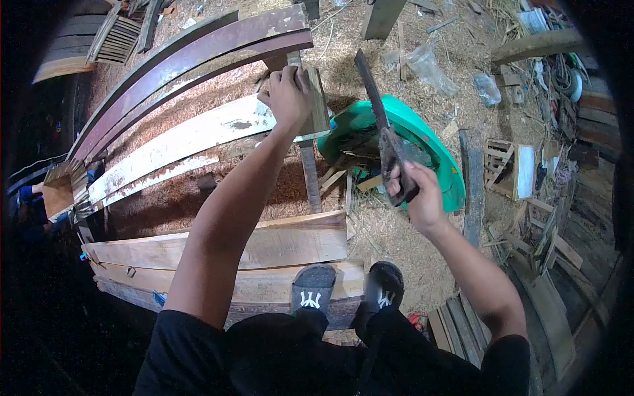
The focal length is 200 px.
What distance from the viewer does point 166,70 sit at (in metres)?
0.341

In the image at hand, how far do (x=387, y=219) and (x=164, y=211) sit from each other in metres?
1.307

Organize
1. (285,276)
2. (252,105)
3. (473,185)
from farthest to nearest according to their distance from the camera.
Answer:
(473,185) → (285,276) → (252,105)

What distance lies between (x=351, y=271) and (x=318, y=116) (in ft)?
1.314

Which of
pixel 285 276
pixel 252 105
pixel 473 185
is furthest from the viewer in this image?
pixel 473 185

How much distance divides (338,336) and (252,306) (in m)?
0.955

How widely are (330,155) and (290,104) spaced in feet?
1.610

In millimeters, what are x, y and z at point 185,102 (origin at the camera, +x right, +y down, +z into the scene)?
(-704, -531, 789)

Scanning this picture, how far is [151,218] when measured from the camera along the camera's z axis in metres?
0.998

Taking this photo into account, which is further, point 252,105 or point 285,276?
point 285,276

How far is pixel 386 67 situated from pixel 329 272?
94.5cm

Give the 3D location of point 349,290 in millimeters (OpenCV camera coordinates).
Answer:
(87, 253, 552)

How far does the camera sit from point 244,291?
579 mm

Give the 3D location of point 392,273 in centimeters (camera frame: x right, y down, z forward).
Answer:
(20.6, 19.5, 52.7)

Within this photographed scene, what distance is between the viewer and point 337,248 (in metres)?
0.508

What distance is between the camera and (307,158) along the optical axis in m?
0.467

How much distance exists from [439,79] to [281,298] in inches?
47.07

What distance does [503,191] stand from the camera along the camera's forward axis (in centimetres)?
82.8

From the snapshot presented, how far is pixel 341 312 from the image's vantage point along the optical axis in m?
0.558

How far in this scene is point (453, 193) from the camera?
0.760 metres

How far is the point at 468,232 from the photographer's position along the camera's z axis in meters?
0.986

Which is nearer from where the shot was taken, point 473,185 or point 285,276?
point 285,276
